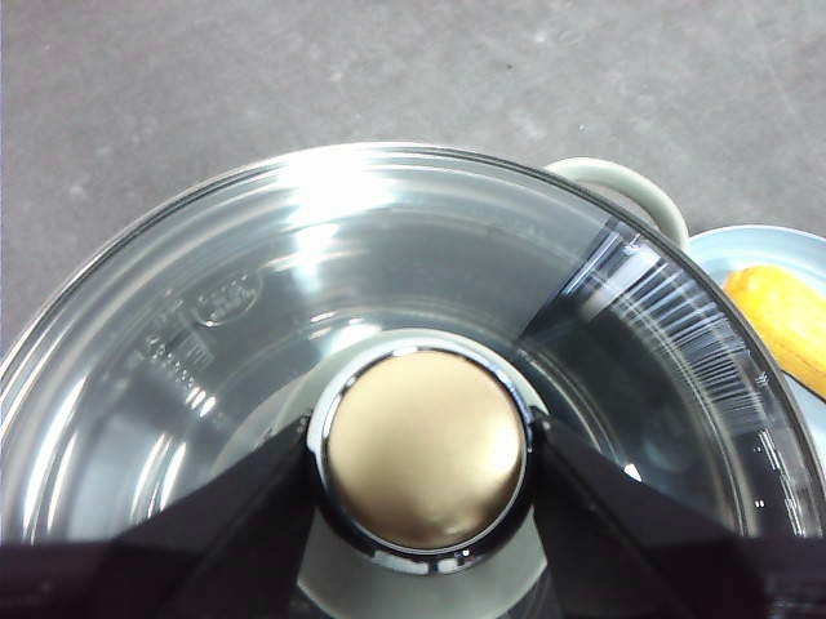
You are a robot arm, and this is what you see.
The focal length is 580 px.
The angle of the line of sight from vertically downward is 24 degrees.
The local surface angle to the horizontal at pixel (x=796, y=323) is 10 degrees.
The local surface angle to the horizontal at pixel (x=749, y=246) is 32 degrees.
